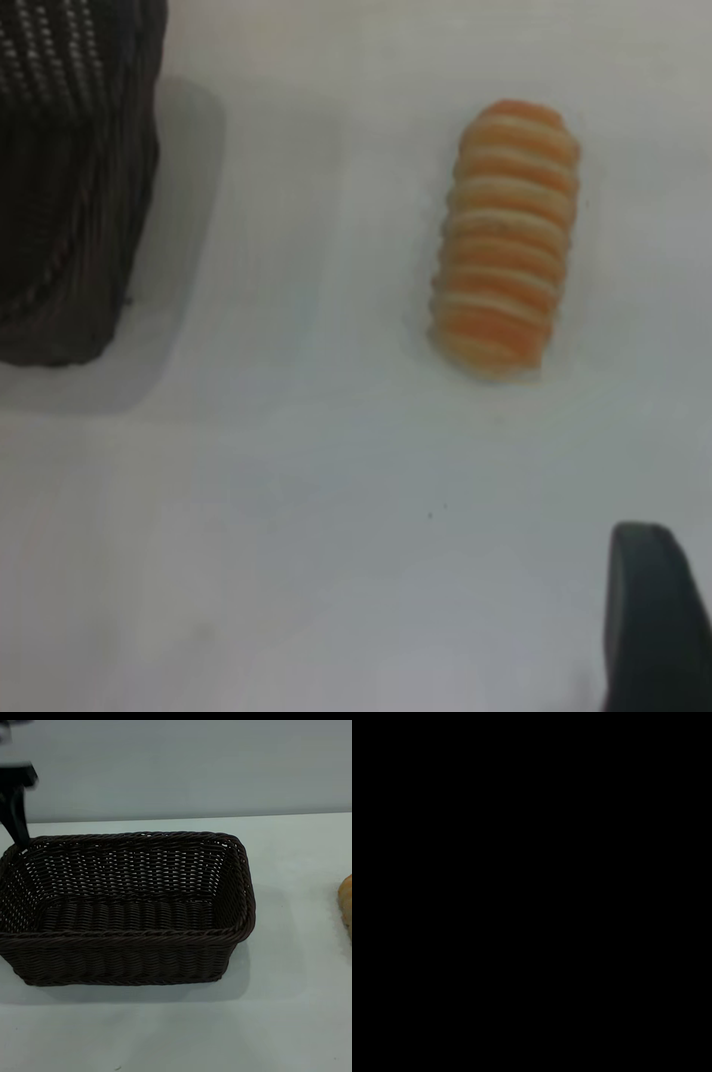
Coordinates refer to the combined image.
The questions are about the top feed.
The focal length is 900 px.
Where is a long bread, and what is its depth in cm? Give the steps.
Pixel: (503, 235)
Edges: (483, 377), (529, 103)
Span in the image = √((529 - 483)² + (377 - 103)²) = 278 px
Real span ≈ 14.3 cm
Distance from the camera = focal length × real span / span in the image = 900 × 14.3 / 278 = 46.3 cm
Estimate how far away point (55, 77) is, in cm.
44.2
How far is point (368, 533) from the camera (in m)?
0.414
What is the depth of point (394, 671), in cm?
39.2
